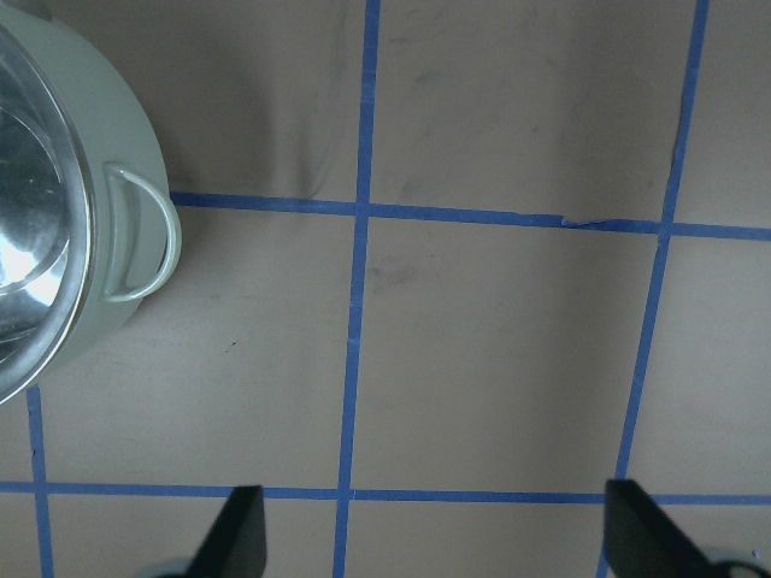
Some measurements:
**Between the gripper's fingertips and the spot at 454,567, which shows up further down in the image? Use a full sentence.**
In the image, the spot at 454,567 appears further down.

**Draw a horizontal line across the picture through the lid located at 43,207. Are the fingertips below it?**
Yes.

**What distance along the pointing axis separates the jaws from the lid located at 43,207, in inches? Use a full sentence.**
The approach depth from the fingertips to the lid located at 43,207 is about 8.4 in.

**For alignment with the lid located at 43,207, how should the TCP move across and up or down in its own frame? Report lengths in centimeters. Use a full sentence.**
In the gripper frame, pointing the fingers straight at the lid located at 43,207 calls for a shift of 23.8 cm to the left and 9.2 cm up.

